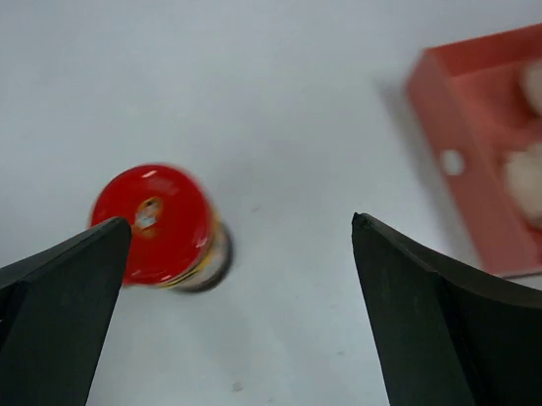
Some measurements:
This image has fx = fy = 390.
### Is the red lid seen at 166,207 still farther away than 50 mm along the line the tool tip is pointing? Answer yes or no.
No

